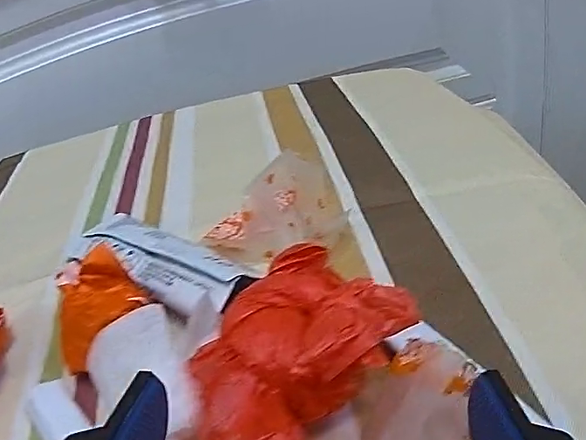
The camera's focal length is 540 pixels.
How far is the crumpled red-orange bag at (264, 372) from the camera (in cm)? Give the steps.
True span ≈ 4.2 cm
Edges: (212, 339), (333, 416)
Span in pixels = sqrt((333 - 212)^2 + (416 - 339)^2) = 143 px
Distance = focal length * true span / span in pixels = 540 * 4.2 / 143 = 15.9 cm
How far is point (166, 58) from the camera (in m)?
0.554
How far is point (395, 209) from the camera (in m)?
0.273
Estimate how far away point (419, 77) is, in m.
0.425
